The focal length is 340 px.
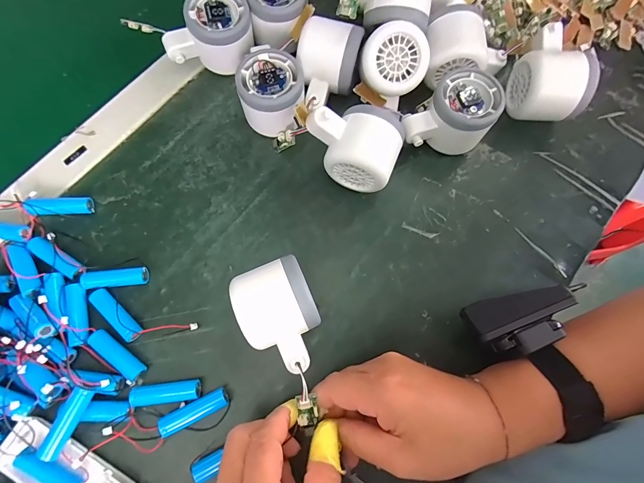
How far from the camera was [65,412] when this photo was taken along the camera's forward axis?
24.4 cm

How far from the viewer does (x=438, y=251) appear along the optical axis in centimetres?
30.3

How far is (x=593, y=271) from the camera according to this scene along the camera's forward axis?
102.0cm

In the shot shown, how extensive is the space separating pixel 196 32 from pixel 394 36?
17.8cm

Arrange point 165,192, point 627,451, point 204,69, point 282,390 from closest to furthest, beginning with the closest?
point 627,451
point 282,390
point 165,192
point 204,69

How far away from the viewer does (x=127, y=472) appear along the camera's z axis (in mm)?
252

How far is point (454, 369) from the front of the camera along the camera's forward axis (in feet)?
0.90

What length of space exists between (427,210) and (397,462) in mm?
204

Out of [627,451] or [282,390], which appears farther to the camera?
[282,390]

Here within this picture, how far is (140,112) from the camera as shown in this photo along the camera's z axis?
336mm

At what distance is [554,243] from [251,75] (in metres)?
0.31

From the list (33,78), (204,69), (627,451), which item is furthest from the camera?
(33,78)

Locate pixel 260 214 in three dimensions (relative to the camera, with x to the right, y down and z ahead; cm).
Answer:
(-5.7, -2.5, 31.0)

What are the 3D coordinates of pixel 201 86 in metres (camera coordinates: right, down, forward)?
(-0.123, -0.159, 0.343)

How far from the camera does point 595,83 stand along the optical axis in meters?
0.29

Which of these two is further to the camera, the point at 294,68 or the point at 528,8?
the point at 528,8

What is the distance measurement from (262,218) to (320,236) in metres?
0.06

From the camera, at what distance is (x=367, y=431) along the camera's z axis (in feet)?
0.73

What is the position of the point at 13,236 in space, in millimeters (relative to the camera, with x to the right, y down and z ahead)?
(-262, -4, 285)

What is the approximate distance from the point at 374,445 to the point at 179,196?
0.853 feet

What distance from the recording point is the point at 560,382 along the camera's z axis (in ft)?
0.73

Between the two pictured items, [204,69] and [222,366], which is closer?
[222,366]

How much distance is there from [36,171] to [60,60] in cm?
57.9
